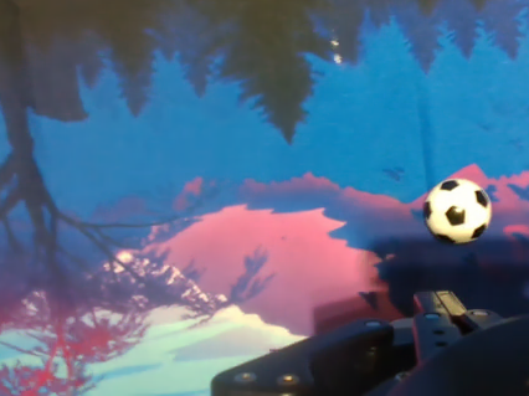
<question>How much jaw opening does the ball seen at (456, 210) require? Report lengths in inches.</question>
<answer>1.4 inches.</answer>
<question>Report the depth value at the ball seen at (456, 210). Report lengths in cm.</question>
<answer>29.2 centimetres.</answer>
